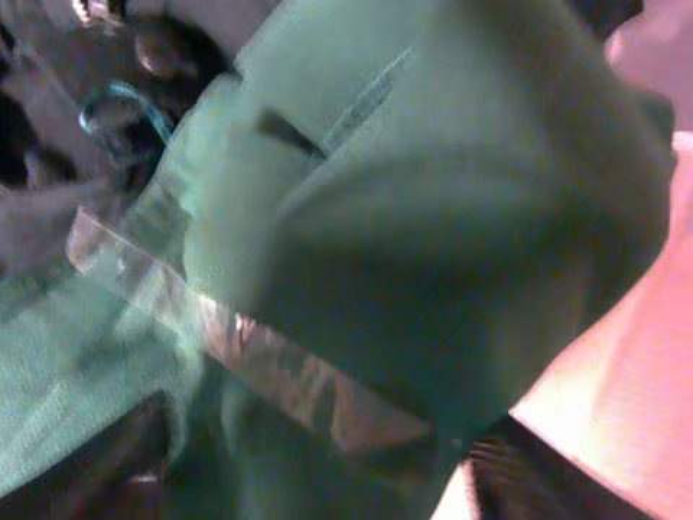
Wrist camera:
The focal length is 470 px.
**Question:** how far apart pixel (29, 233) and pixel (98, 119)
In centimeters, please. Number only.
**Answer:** 5.6

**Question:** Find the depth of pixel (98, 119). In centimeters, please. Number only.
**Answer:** 15.3

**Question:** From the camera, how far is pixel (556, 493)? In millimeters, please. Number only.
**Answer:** 62

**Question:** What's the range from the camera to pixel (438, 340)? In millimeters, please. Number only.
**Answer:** 85

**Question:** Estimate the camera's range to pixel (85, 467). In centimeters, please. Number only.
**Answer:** 6.1

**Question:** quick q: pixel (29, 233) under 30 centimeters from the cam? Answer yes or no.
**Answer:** yes

